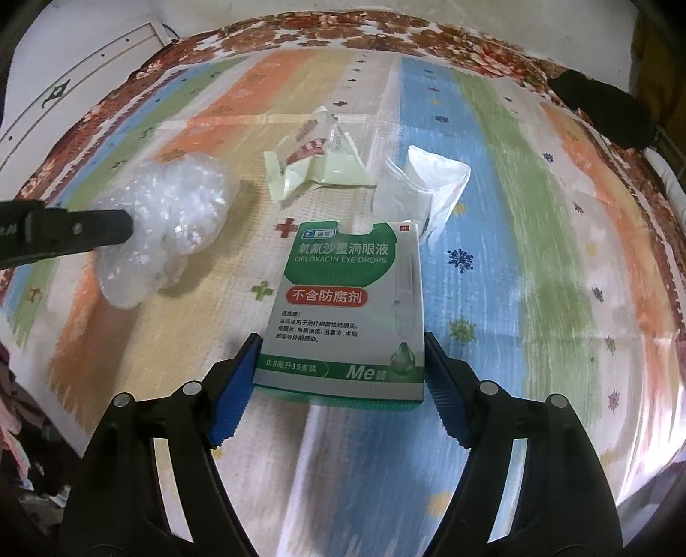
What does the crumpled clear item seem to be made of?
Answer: It seems to be made of thin, transparent plastic.
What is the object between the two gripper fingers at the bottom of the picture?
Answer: A green and white eye drops box
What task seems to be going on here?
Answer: The gripper seems to be picking up or holding a box of eye drops over a striped cloth.
Estimate how far from the lens the yellow-green wrapper at (317, 167) is. Give it in centimetres. Roughly is fine. Spell it out.
Answer: twenty centimetres
